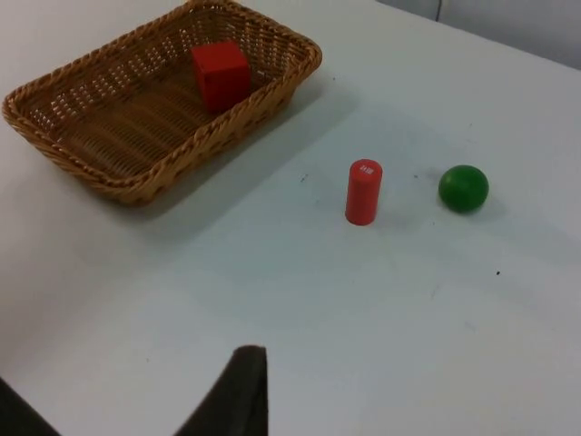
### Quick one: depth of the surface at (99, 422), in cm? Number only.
39.4

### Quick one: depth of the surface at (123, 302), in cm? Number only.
46.0

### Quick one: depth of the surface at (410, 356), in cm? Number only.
42.7

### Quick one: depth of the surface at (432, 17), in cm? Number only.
78.7

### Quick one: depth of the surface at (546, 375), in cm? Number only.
41.7

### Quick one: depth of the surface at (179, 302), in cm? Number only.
46.0

